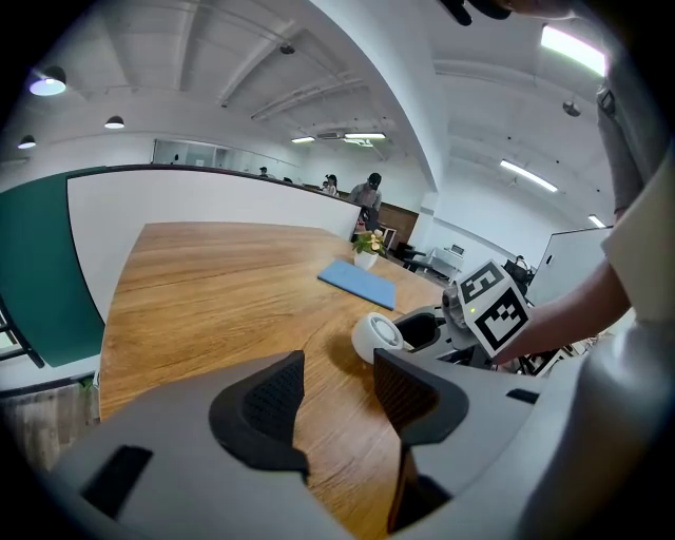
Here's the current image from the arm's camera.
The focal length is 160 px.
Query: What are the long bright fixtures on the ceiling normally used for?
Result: Lighting the room
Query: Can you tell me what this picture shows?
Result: A wide-angle view from a gripper over a wooden table in a white room, with another gripper beside a round white object and a person standing in the background.
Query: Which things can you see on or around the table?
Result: There is a potted plant, a flat blue rectangle, a round white object, grippers, and a cube with black and white markers.
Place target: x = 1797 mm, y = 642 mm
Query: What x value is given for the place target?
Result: The x value for the place target is 1797 mm.
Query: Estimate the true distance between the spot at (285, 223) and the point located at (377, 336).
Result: The estimated distance from the point located at (377, 336) to the spot at (285, 223) is 88.9 cm.
